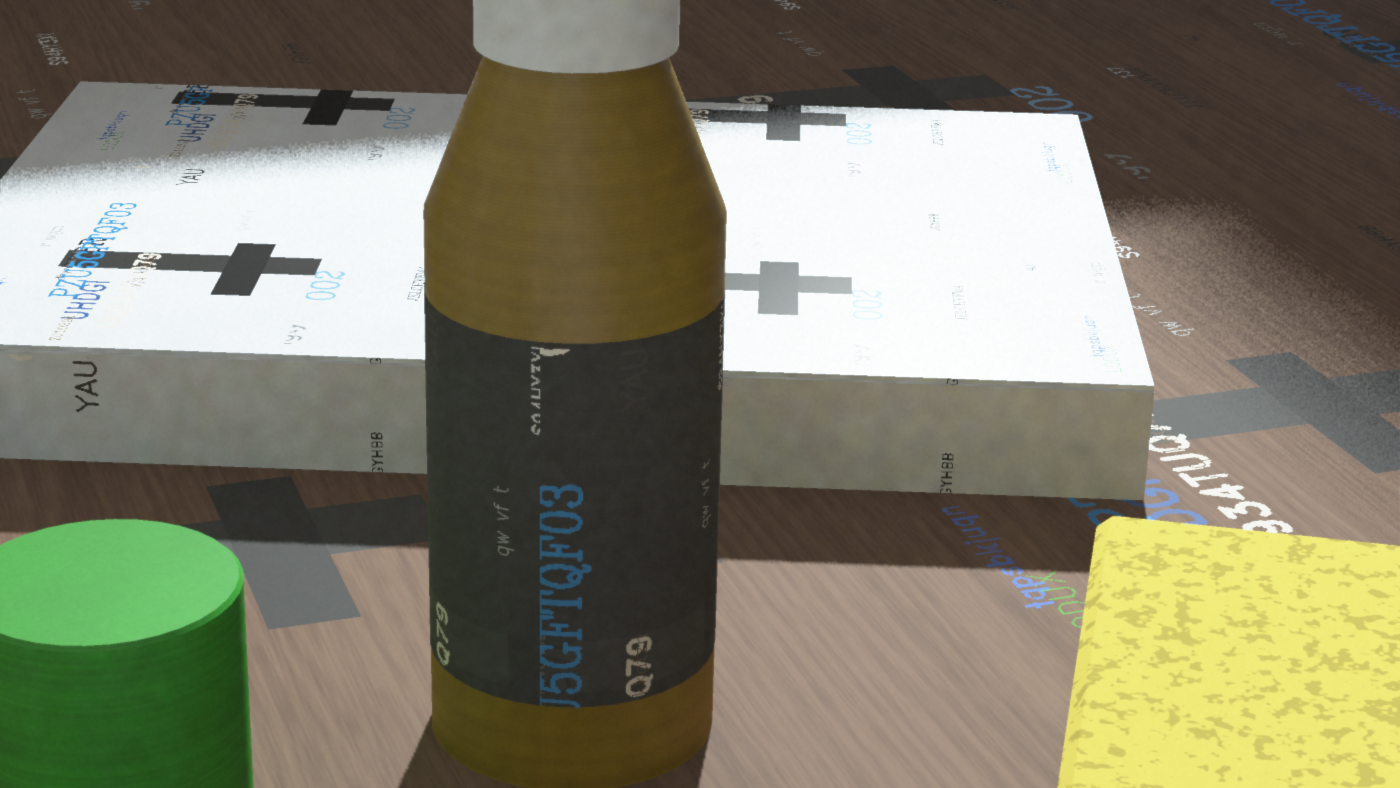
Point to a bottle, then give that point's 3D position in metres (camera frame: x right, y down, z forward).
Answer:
(573, 402), at (-0.018, 0.001, 0.405)

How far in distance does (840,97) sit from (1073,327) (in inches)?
8.89

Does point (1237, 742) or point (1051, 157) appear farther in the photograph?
point (1051, 157)

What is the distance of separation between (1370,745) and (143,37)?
1.689 ft

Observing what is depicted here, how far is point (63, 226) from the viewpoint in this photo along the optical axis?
588mm

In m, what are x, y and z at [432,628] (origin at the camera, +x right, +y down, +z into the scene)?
(-0.042, 0.037, 0.438)

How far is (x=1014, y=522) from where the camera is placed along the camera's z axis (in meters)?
0.522

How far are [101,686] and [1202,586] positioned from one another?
16.1 cm

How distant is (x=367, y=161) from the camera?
63.1cm

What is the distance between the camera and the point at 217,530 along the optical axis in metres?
0.511

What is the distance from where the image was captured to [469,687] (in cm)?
43.1

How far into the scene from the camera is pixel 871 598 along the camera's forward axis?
1.616 ft

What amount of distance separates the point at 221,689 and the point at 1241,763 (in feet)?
0.462

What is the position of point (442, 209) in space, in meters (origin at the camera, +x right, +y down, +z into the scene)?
(-0.038, -0.027, 0.406)

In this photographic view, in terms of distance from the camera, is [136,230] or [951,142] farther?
[951,142]

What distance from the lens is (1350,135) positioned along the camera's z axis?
0.741 metres

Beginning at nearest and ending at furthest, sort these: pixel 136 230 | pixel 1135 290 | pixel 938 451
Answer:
pixel 938 451 < pixel 136 230 < pixel 1135 290

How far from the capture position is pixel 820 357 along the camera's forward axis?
0.532 meters
